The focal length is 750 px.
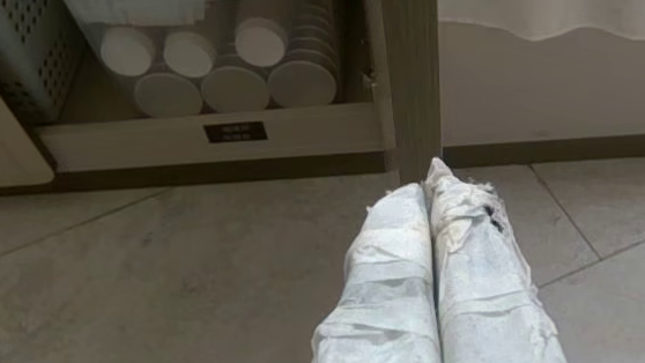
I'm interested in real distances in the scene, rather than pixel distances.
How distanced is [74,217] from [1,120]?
16.8 cm

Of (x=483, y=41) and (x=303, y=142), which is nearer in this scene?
(x=483, y=41)

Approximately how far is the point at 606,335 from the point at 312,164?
1.308 ft

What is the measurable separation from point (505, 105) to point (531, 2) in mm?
167

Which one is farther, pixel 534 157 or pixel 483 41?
pixel 534 157

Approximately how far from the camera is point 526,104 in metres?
0.82

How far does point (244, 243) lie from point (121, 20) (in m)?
0.28

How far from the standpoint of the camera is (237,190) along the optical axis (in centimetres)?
94.6

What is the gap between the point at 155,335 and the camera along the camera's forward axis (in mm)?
829

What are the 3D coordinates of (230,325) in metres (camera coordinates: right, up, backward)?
(-0.101, -0.160, -0.823)

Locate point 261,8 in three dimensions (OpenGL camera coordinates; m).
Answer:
(-0.060, 0.176, -0.784)

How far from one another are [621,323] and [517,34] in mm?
318

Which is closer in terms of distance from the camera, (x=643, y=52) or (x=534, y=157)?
(x=643, y=52)

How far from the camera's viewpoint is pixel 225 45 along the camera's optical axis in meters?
0.83

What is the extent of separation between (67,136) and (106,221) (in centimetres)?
11.6

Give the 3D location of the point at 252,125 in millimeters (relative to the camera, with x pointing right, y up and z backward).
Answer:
(-78, 62, -860)

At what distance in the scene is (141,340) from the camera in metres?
0.83

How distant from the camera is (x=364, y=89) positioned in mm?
836

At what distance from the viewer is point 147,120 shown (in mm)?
876

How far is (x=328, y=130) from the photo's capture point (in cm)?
86.2

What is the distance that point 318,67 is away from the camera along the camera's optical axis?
837mm
